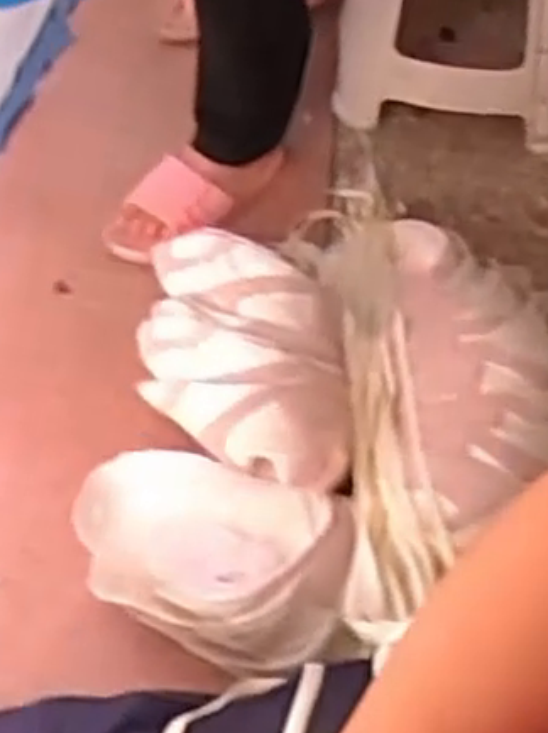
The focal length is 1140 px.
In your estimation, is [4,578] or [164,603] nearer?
[164,603]

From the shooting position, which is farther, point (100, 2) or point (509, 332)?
point (100, 2)

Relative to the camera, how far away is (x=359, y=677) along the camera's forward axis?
589 mm

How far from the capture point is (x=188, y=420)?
1.036 m

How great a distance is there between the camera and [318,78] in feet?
4.415

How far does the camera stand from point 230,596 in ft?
3.024

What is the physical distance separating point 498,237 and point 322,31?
318 mm

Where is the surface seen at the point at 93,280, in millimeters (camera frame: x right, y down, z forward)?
(-198, -97, 1260)

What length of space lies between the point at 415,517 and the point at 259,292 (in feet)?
0.853

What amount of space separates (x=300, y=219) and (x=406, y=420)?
0.370 m

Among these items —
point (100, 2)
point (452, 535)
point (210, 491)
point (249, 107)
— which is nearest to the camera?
point (452, 535)

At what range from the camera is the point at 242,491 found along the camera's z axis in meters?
1.014

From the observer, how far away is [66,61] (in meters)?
1.493

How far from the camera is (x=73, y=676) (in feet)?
3.461

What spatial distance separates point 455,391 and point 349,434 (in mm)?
99

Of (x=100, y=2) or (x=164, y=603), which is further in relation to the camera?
(x=100, y=2)

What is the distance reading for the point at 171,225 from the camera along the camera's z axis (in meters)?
1.249

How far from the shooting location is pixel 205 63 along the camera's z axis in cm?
127.7

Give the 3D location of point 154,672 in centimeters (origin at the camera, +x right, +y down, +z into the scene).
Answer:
(-10.6, 27.3, 107.2)

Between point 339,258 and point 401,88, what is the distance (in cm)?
24.1

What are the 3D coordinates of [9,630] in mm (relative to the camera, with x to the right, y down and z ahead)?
(-234, 231, 1057)

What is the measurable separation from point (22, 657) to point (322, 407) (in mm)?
350

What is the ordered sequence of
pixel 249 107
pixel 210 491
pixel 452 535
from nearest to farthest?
pixel 452 535
pixel 210 491
pixel 249 107
